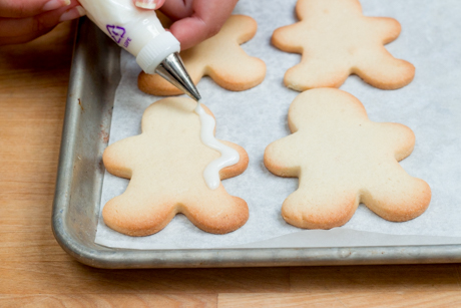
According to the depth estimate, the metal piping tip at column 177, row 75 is 39.1 cm from the camera.
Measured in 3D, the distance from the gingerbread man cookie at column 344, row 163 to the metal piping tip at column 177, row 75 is 9.3 cm.
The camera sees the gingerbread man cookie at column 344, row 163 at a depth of 38.2 cm.
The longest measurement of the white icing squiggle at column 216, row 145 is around 4.2 cm.
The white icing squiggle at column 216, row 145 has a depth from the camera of 39.1 cm.
